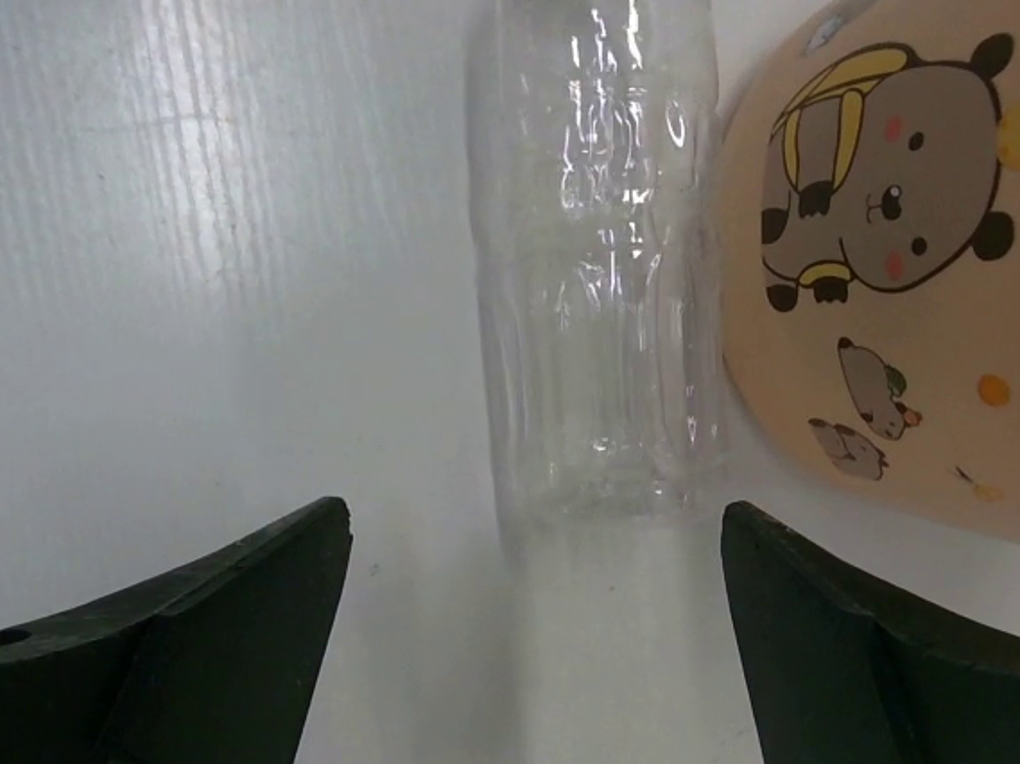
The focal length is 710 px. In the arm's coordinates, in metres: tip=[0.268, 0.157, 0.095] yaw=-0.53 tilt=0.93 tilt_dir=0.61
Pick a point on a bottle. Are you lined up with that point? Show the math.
Bottle: pixel (592, 94)
Where the gripper would land if lowered straight down: (415, 474)
Offset right in the picture ≈ 0.060 m
Offset up in the picture ≈ 0.127 m
Picture right, in the arm's axes = (cos(yaw), sin(yaw)) = (cos(-0.53), sin(-0.53)) = (0.863, -0.506)
Picture up, in the arm's axes = (-sin(yaw), cos(yaw)) = (0.506, 0.863)
Move = offset right × picture right + offset up × picture up = 0.060 × (0.863, -0.506) + 0.127 × (0.506, 0.863) = (0.116, 0.079) m
Goal = tip + move = (0.268, 0.157) + (0.116, 0.079) = (0.384, 0.236) m
Length of the move = √(0.116² + 0.079²) = 0.140 m
Lined up (within 0.02 m)? 0.140 ≥ 0.02, so no
